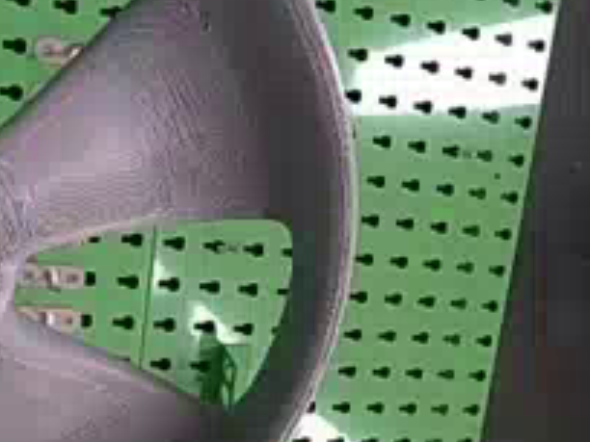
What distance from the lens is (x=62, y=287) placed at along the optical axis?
2.230 feet

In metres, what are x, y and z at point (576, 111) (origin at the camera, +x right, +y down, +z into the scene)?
(0.401, -0.159, 0.988)

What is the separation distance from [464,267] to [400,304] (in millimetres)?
105

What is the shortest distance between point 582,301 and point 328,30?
0.607m

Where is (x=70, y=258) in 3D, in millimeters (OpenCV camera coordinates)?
(-255, 43, 680)

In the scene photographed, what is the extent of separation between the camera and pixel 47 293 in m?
0.674

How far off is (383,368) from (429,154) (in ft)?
0.941

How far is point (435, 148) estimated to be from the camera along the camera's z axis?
0.840 metres

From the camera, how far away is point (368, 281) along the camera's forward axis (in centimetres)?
82.9

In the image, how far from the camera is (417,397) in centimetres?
87.8

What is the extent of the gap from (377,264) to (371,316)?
6.9 centimetres

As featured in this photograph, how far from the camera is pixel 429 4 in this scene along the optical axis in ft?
2.660

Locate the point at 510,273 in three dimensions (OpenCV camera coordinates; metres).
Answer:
(0.312, 0.078, 0.990)

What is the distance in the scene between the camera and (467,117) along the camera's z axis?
0.852 m

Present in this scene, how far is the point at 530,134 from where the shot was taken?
35.08 inches

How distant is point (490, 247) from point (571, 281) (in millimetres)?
224

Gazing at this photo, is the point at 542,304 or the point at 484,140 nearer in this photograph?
the point at 484,140

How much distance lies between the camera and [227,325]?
30.01 inches

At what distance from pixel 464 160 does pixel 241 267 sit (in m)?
0.326
